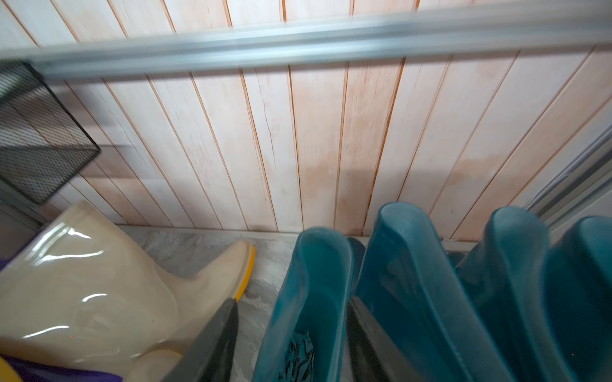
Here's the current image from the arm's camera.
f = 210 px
[request] Which way, and how far, should the hand shift sideways to be centered on the beige boot near column 72, row 264?
Options: left: 27.6 cm | right: 27.6 cm
[reply] left: 27.6 cm
[request] Which direction along the image's vertical axis must the gripper shift to point at the metal rail near column 298, row 40?
Options: down | up
[reply] up
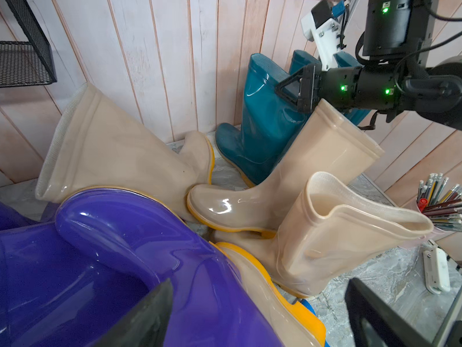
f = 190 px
[request] Which way, and how far, should the hand shift sideways to be centered on the purple boot near column 121, row 239?
Options: right: 14.7 cm | left: 14.7 cm
[reply] left: 14.7 cm
